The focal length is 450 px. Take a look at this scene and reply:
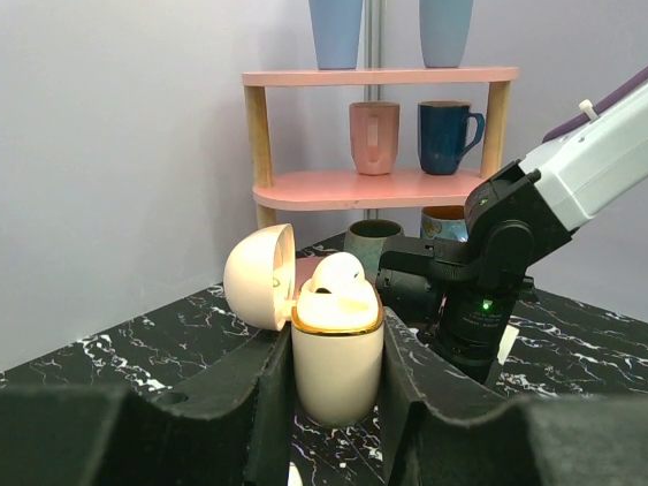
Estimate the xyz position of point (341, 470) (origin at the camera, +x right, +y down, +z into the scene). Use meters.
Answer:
(0.017, 0.230, 0.442)

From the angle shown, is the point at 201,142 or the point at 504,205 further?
the point at 201,142

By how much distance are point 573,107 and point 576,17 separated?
0.131 m

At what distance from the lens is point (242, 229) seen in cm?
84.8

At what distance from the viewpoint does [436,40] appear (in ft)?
2.154

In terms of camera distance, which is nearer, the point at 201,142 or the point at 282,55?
the point at 201,142

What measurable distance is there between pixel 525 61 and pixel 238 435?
2.741ft

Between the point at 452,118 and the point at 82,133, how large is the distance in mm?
528

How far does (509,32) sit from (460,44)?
0.481 ft

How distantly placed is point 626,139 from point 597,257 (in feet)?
1.745

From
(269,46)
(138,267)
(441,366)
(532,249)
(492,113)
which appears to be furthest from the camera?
(269,46)

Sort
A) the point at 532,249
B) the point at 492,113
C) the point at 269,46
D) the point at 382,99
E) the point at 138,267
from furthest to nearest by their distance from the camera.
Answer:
1. the point at 382,99
2. the point at 269,46
3. the point at 138,267
4. the point at 492,113
5. the point at 532,249

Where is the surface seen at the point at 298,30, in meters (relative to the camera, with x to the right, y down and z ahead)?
(-0.045, -0.383, 0.823)

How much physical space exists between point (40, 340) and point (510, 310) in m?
0.627

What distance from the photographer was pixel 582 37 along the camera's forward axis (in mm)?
676

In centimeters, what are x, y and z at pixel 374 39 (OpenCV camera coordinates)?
(10.5, -41.9, 93.5)

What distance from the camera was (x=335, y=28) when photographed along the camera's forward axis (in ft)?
2.188

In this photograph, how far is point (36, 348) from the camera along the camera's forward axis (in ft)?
2.102

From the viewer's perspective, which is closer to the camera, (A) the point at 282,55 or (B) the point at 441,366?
(B) the point at 441,366

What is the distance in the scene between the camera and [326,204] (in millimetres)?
640

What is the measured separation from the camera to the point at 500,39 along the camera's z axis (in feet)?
2.488

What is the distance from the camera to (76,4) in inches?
22.53

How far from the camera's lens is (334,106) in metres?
0.931
